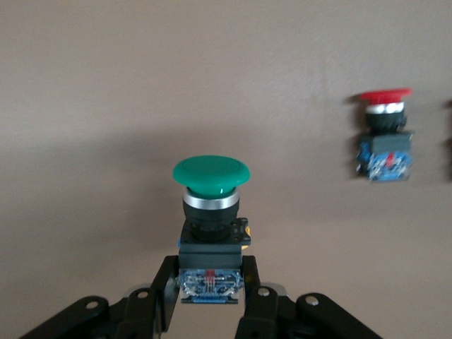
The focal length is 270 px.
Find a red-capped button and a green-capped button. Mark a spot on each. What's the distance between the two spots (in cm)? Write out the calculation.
Red-capped button: at (385, 97), depth: about 22.1 cm
Green-capped button: at (210, 176), depth: about 13.2 cm
Difference in the image plane: about 15.0 cm
Depth difference = 22.1 - 13.2 = 8.9 cm
Distance = sqrt(difference in the image plane^2 + depth difference^2) = sqrt(15.0^2 + 8.9^2) = 17.4 cm
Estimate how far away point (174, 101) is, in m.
0.254
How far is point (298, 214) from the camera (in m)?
0.273
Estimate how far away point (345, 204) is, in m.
0.270
